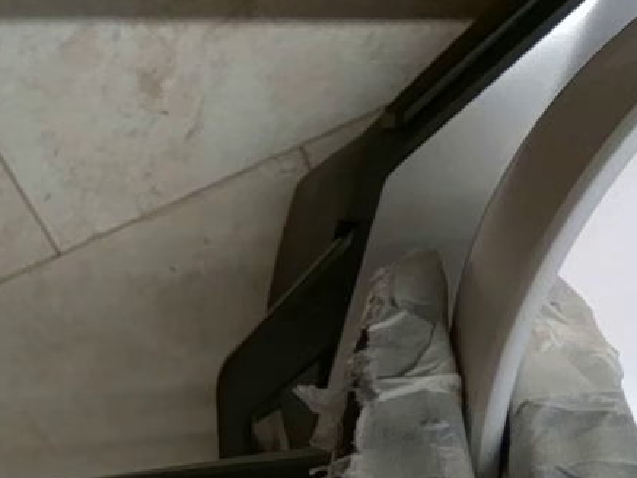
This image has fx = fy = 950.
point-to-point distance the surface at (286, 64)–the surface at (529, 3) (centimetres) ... 24
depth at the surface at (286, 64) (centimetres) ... 66
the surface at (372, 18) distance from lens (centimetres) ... 66
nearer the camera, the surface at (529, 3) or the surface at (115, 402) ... surface at (529, 3)
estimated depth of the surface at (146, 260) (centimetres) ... 69
